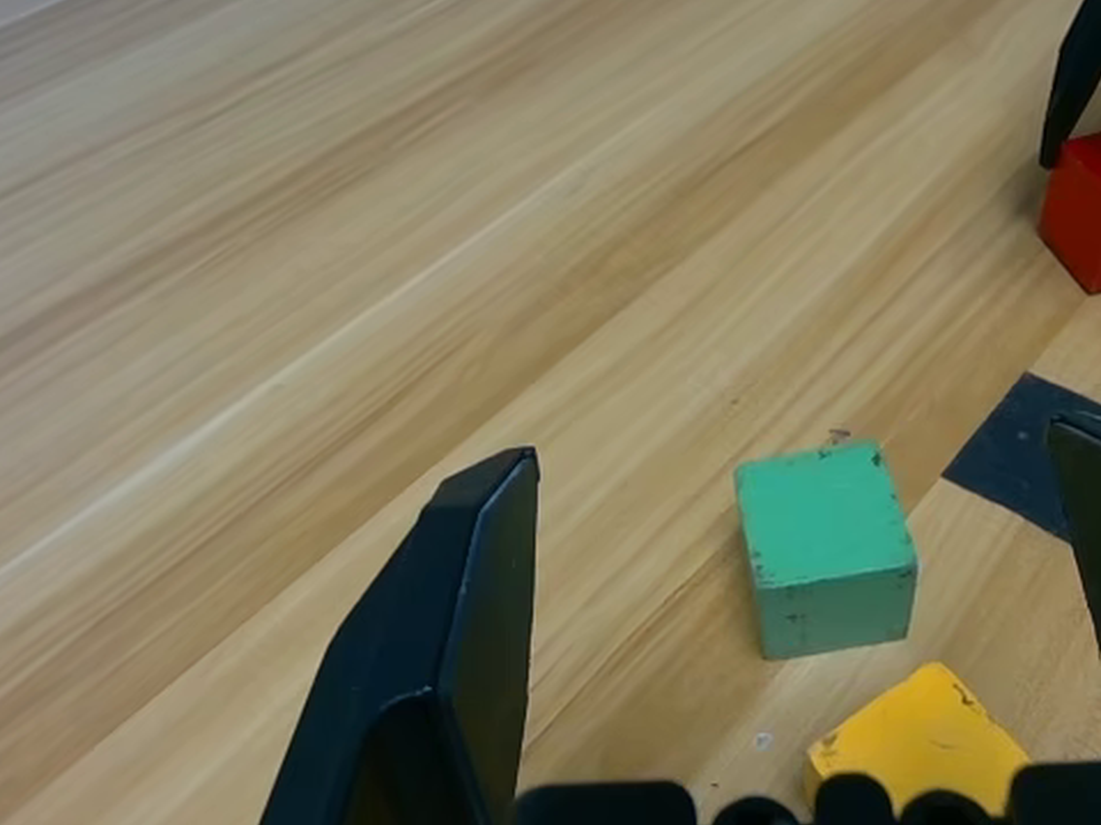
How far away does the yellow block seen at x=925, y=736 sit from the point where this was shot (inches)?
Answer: 7.9 inches.
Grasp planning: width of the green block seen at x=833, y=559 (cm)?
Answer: 4.0 centimeters.
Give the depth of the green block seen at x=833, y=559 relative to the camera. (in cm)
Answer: 22.5 centimeters.
